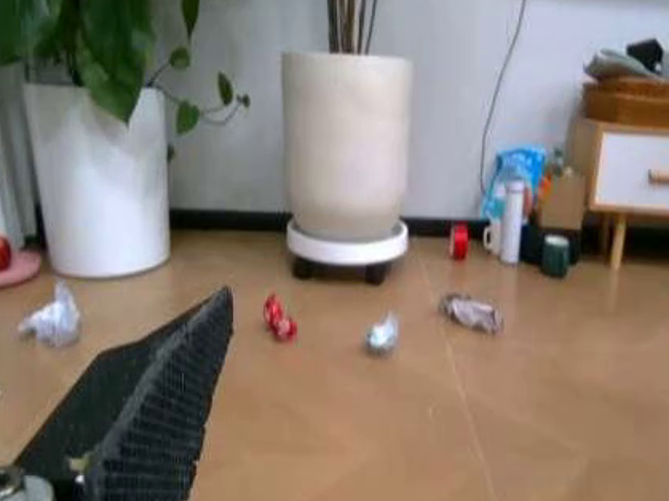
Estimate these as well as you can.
Roughly how far is the silvery wrapper at pixel (470, 313) from the surface at (451, 477) in the actual scene? [metres] Round it. Number only.
0.5
Roughly how far is the red wrapper at pixel (277, 316) from the surface at (415, 233) in the actual scene? [metres] Round it. Number only.
0.9
Roughly how far is the surface at (364, 123) from the surface at (482, 118) in the actual scene? [metres] Round it. Number only.
0.7
Roughly how far is the surface at (618, 425) from the surface at (350, 482) in the actual scene? [metres] Round it. Number only.
0.6
i need the depth for the red wrapper at pixel (277, 316)
[metres] Round it. Number only.
1.3
Pick the farther one: the silvery wrapper at pixel (470, 313) or the surface at (415, 233).
surface at (415, 233)
the depth at the surface at (350, 482)? [metres] Round it. Number only.
0.8
